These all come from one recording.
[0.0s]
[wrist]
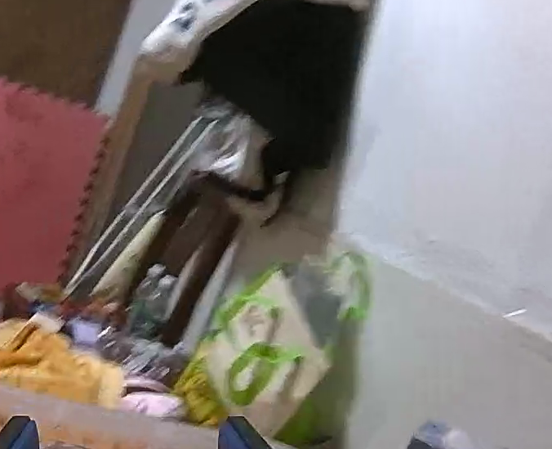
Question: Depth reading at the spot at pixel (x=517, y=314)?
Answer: 0.86 m.

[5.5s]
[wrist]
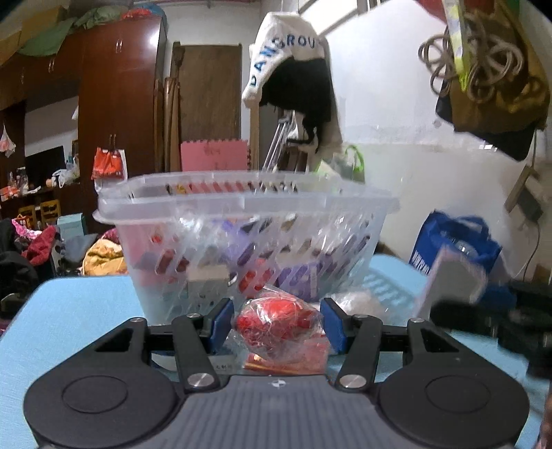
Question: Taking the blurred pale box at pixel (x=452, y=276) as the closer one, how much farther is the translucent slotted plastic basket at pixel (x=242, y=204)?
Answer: 0.06 m.

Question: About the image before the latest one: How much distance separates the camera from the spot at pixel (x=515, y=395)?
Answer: 0.82 m.

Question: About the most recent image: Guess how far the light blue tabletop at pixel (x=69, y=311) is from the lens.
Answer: 0.21 m.

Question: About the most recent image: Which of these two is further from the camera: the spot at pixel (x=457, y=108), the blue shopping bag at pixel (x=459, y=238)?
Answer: The blue shopping bag at pixel (x=459, y=238).

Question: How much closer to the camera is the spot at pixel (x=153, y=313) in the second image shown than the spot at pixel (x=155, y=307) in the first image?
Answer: 1.37 m.

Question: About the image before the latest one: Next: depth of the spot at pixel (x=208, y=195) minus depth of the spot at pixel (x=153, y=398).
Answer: 0.71 m.

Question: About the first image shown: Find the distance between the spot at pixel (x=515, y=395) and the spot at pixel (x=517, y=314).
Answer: 0.12 m.

